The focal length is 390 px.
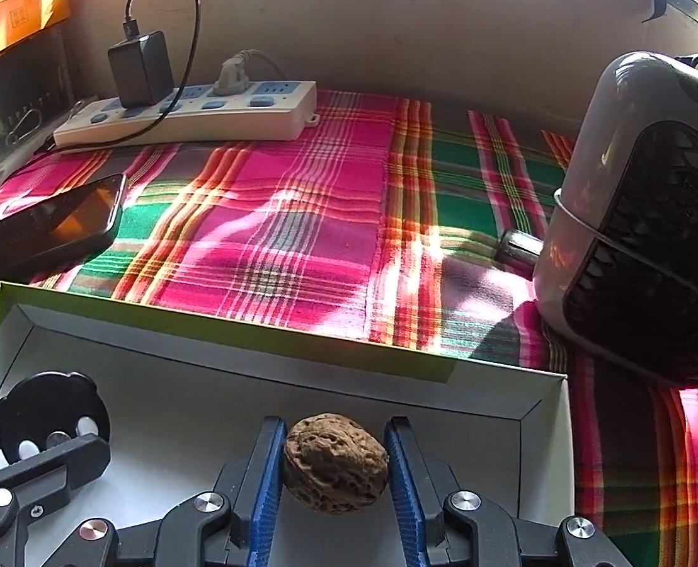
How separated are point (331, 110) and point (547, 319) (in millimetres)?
253

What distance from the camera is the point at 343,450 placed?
0.306ft

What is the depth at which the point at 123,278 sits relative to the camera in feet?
0.582

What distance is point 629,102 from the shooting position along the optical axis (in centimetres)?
9.1

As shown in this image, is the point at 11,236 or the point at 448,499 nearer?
the point at 448,499

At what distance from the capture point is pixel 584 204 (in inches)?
4.71

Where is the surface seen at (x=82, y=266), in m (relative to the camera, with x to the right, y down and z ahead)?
(-0.152, -0.014, 0.184)

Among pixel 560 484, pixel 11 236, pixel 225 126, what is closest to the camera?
pixel 560 484

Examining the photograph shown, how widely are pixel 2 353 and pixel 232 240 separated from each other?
0.136 m

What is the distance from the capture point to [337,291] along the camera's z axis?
0.175 meters

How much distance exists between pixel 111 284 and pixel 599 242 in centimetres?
22.0

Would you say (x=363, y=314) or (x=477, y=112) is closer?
(x=363, y=314)

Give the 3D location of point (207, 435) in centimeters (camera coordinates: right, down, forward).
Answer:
(-5.1, 5.4, 12.5)

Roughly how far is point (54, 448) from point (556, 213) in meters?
0.206

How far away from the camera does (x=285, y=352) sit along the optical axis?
0.123m

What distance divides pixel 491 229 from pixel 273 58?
1.040 ft

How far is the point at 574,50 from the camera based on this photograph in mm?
284

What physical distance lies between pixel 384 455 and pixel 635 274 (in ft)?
0.366

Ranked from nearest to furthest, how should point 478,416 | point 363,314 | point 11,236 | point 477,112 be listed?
1. point 478,416
2. point 363,314
3. point 11,236
4. point 477,112

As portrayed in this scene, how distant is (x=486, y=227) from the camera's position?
0.706 feet

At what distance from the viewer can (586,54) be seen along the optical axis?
28.2 cm

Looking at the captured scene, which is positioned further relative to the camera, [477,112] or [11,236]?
[477,112]

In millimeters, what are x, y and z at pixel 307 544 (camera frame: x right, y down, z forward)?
(-13, 82, 102)
